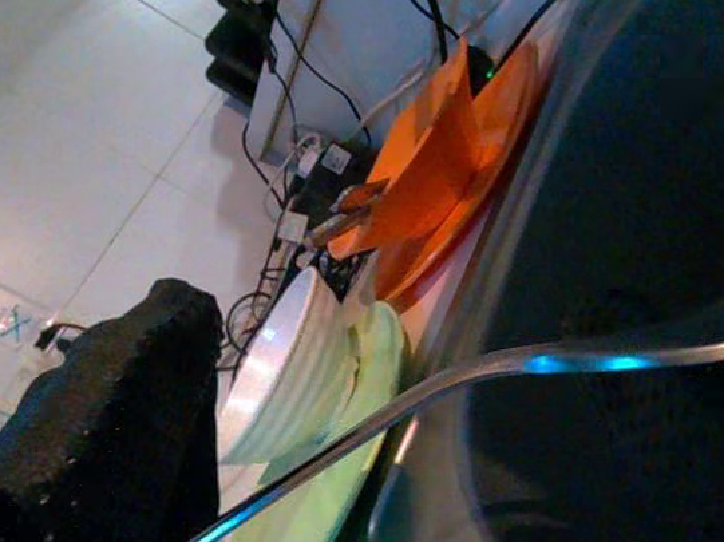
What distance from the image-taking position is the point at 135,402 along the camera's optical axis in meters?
0.066

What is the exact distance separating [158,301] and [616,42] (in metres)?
0.350

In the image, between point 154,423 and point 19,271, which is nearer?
point 154,423

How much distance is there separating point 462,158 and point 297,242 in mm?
465

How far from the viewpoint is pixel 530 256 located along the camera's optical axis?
1.015 feet

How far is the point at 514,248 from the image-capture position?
12.25 inches

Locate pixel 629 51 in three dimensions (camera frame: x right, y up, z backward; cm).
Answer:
(16.8, 13.8, -33.2)

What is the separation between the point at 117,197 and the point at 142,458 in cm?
95.2

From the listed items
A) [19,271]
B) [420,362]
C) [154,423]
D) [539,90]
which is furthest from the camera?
[19,271]

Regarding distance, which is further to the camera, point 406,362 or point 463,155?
point 463,155

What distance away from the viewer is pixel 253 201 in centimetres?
97.3

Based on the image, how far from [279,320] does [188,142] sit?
60.8 centimetres

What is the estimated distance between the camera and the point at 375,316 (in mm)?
408

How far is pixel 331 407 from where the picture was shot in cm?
37.6

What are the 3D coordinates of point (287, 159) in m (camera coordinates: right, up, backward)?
(-0.125, 0.186, -0.890)

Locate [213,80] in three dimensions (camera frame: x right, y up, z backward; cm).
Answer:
(-25.8, 33.1, -92.1)

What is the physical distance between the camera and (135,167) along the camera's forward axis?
93.5 centimetres

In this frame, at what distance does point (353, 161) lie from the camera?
2.605 feet

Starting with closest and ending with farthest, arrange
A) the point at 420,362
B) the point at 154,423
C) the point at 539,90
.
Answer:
the point at 154,423, the point at 420,362, the point at 539,90

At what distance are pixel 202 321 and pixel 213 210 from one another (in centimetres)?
90.4

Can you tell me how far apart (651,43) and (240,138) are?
78.4cm

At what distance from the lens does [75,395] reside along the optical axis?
6.2 centimetres
